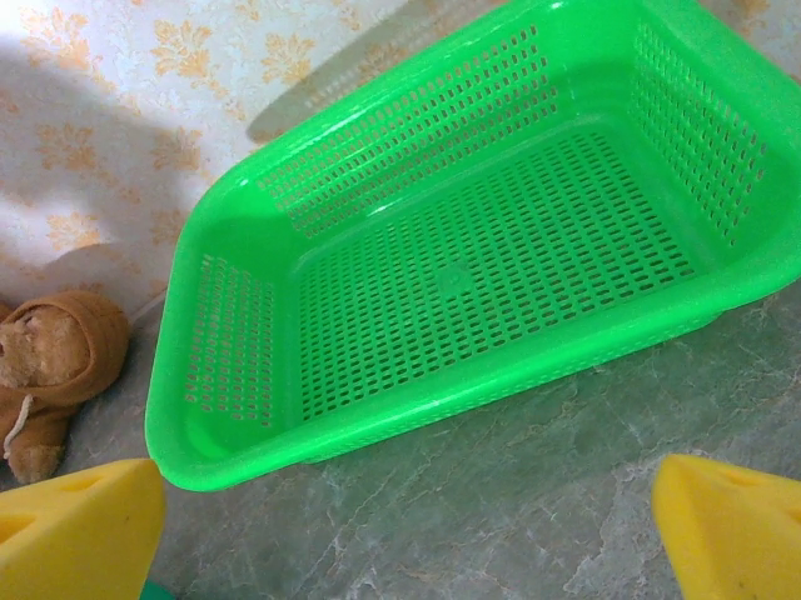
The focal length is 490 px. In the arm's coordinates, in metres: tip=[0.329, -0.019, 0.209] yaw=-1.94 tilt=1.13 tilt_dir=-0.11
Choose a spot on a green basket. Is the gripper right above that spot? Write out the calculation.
Green basket: at (555, 193)
Spot straight below the gripper: (600, 571)
Offset right in the image ≈ 0.024 m, after correcting for the viewing angle (in raw pixels, the point is left of the landing spot)
Offset up in the image ≈ 0.241 m
Image right, in the arm's axes = (cos(yaw), sin(yaw)) = (cos(-1.94), sin(-1.94)) = (-0.361, -0.933)
Image up, in the arm's axes = (-sin(yaw), cos(yaw)) = (0.933, -0.361)
Move = offset right * image right + offset up * image up = 0.024 * (-0.361, -0.933) + 0.241 * (0.933, -0.361) = (0.216, -0.109) m
Goal = tip + move = (0.329, -0.019) + (0.216, -0.109) = (0.545, -0.128) m
Length of the move = sqrt(0.216^2 + (-0.109)^2) = 0.242 m
Lined up (within 0.02 m)? 0.242 >= 0.02, so no
